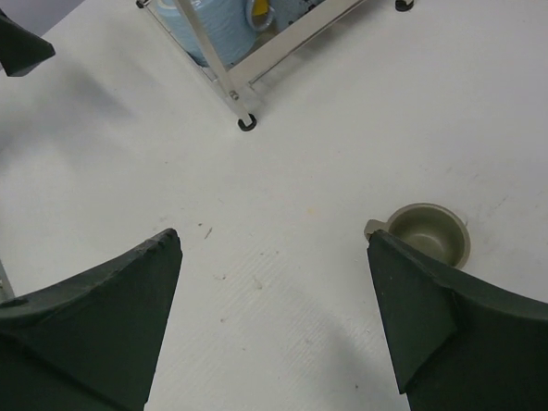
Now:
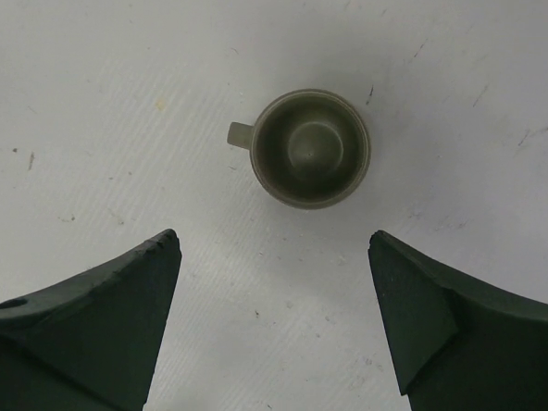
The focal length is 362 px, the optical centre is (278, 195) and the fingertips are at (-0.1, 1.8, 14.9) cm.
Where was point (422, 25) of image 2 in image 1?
[503, 187]
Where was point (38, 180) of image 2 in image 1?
[208, 247]
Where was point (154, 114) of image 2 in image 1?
[305, 216]
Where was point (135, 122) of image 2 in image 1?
[290, 219]
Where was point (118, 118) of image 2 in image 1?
[279, 215]
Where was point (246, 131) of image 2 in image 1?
[380, 225]
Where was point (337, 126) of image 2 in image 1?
[441, 238]
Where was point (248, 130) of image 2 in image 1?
[382, 224]
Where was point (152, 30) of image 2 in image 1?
[316, 167]
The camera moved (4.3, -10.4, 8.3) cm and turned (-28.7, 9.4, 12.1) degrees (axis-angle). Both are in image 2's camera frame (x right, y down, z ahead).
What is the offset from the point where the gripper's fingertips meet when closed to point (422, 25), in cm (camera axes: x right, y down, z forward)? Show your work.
Match in image 1: (503, 187)
Lens distortion: small
Without the rotation = (503, 187) rotated by (28.7, -9.4, -12.1) degrees = (432, -52)
Shift in y = -52 - 25 = -77 px
Pixels from centre = -52 - 195 = -247 px
Depth = (focal length · move down - pixels from centre · move ahead) / shift = (362 · (-10.4) - (-247) · 8.3) / (-77) = (-3764.8 - (-2050.1)) / (-77) = -1714.7 / (-77) = 22.3 cm
Right of the camera ≈ 9.0 cm
Down from the camera ≈ -10.5 cm
From the fingertips = (right, down, depth) - fingertips = (9.0, -10.5, 22.3) - (-0.1, 1.8, 14.9) = (9.1, -12.3, 7.4) cm
Would closing now pinch that exact spot? no
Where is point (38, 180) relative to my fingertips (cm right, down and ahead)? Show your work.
Match in image 1: (208, 247)
Lens distortion: small
Without the rotation = (208, 247) rotated by (28.7, -9.4, -12.1) degrees = (131, 81)
Shift in y = 81 - 180 = -99 px
Pixels from centre = 81 - 195 = -114 px
Depth = (focal length · move down - pixels from centre · move ahead) / shift = (362 · (-10.4) - (-114) · 8.3) / (-99) = (-3764.8 - (-946.2)) / (-99) = -2818.6 / (-99) = 28.5 cm
Right of the camera ≈ -19.2 cm
Down from the camera ≈ -1.1 cm
From the fingertips = (right, down, depth) - fingertips = (-19.2, -1.1, 28.5) - (-0.1, 1.8, 14.9) = (-19.1, -2.9, 13.6) cm
Would closing now pinch that exact spot? no
